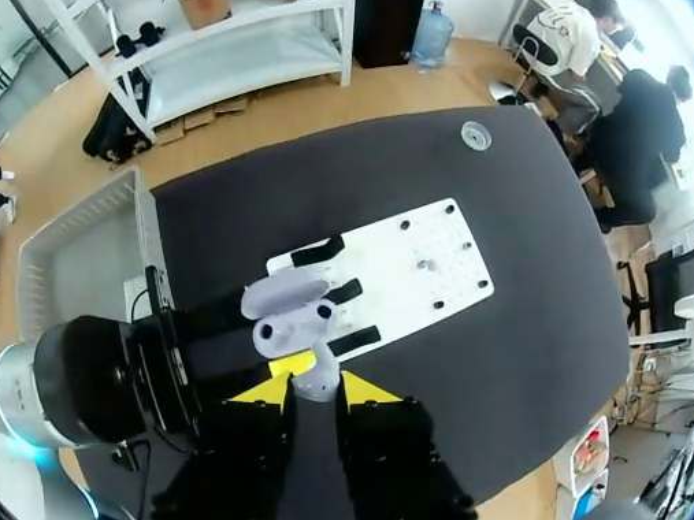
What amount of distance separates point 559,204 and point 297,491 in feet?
2.212

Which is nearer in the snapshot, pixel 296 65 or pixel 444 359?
pixel 444 359

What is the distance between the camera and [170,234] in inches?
15.35

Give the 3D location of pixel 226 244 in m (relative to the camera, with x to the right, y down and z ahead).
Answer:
(-0.172, -0.024, 0.392)

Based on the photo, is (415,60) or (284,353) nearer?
(284,353)

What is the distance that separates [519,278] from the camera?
16.13 inches

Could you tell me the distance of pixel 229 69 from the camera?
1.247 m

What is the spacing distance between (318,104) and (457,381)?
4.767ft

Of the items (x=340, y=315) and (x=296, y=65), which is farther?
(x=296, y=65)

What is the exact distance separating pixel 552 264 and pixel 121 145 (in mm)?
1845

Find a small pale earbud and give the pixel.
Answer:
(311, 381)

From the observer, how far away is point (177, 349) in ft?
0.511

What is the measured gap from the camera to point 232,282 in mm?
378

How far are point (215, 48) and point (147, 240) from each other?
5.562 ft

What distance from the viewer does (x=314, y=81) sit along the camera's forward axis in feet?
4.688

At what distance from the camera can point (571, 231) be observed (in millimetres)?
445

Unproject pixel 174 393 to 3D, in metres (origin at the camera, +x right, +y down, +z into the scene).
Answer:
(-0.104, 0.081, 0.140)

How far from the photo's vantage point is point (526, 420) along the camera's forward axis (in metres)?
0.351

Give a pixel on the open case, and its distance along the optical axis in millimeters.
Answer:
(294, 326), 152 millimeters
